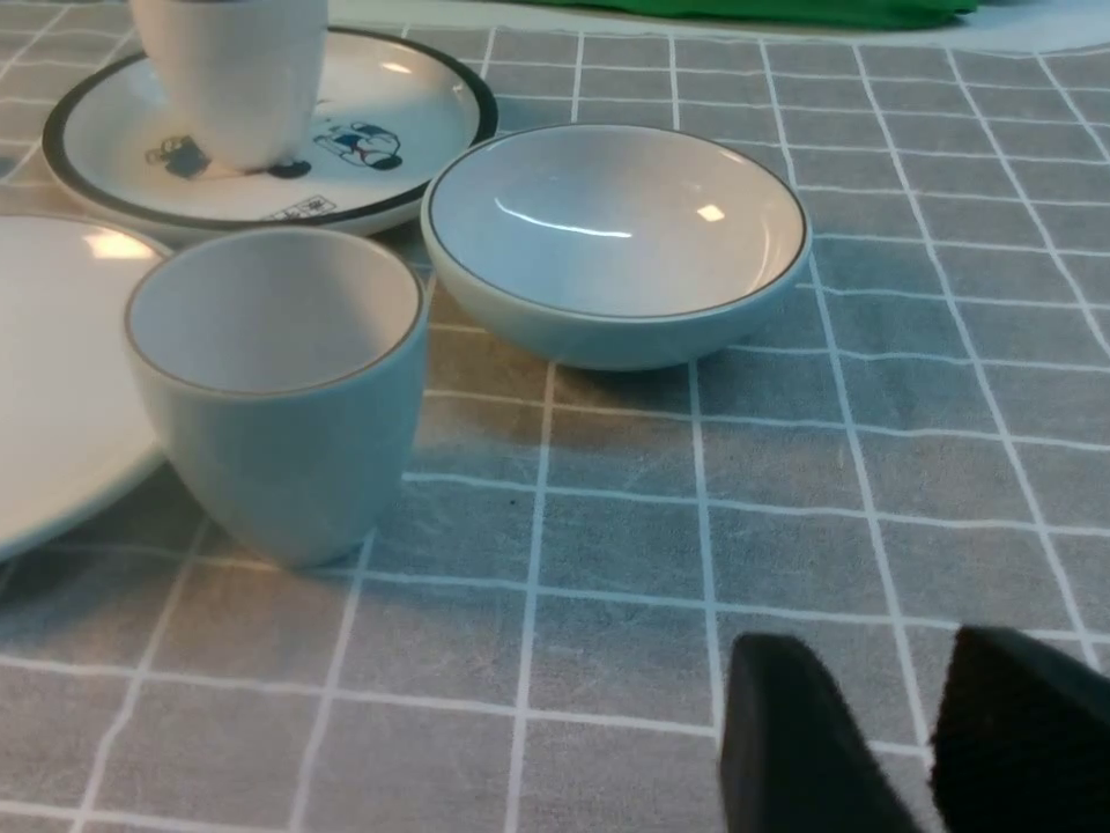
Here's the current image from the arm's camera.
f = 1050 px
object width the cup at [279, 392] (millimetres): 66
the cup at [279, 392] camera range (millimetres): 229
